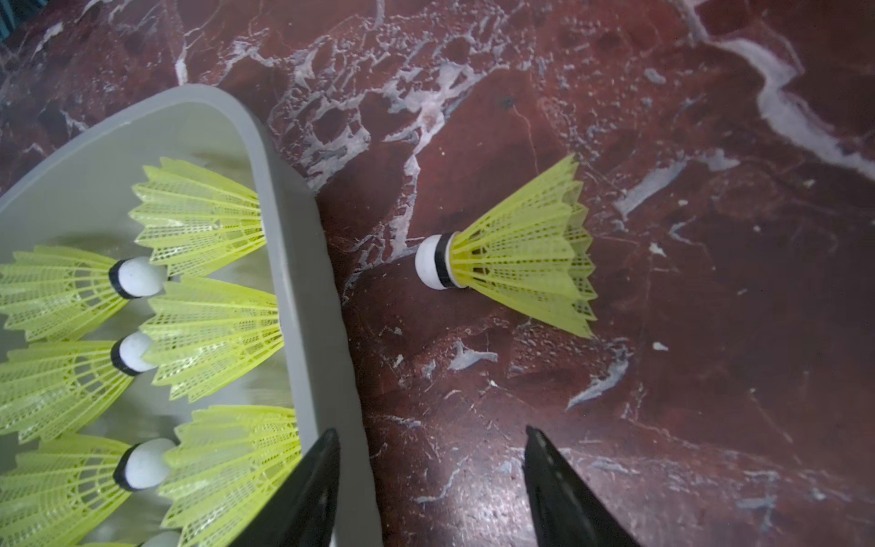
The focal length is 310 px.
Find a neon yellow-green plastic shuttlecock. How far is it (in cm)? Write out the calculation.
Location: (214, 325)
Endpoints: (186, 275), (232, 381)
Size in pixels = √((232 - 186)² + (381 - 275)²) = 116 px
Real size ≈ 5.8 cm
Distance from the camera = focal length · real size / size in pixels = 310 · 5.8 / 116 = 15.5 cm
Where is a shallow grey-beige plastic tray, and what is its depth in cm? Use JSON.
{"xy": [71, 202], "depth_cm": 20.1}
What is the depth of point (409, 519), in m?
0.161
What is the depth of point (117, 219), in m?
0.225
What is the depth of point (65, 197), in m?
0.197
